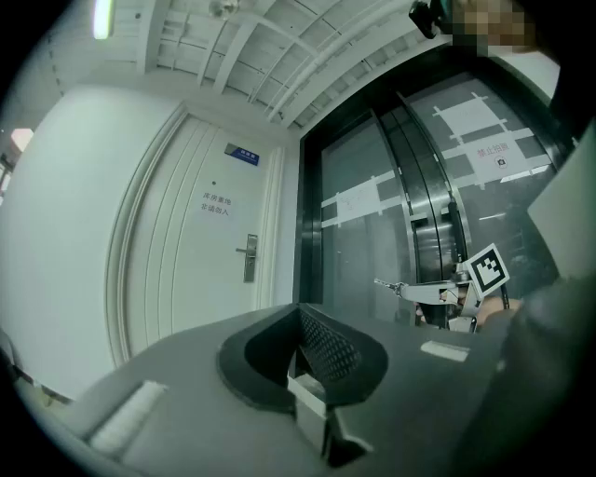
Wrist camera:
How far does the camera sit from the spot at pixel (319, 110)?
1.267 meters
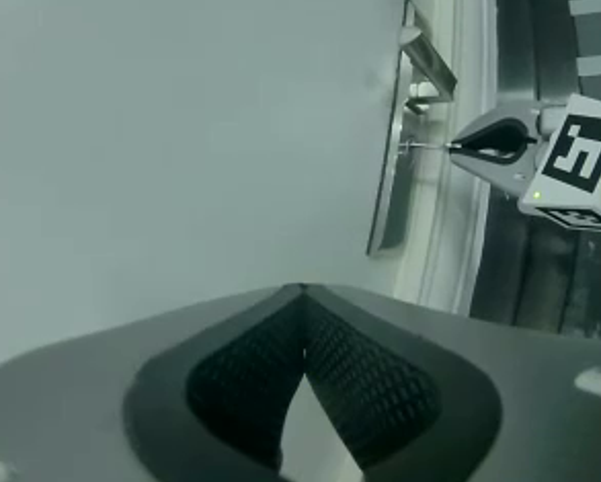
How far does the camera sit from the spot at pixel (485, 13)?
0.378 meters
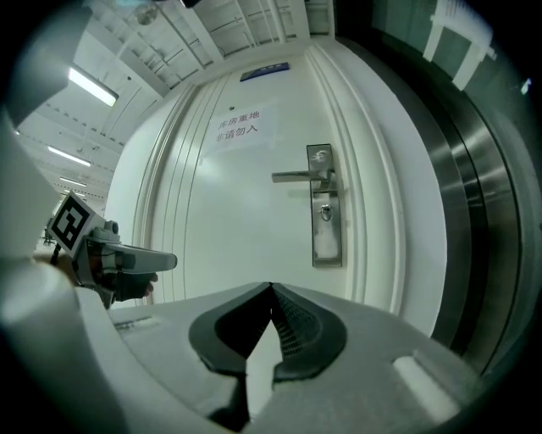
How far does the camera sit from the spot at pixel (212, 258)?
0.364 meters
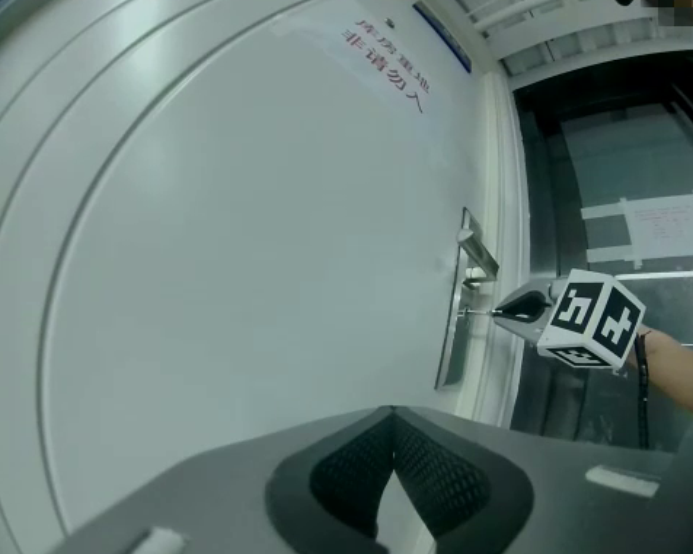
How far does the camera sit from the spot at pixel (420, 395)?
0.267 meters
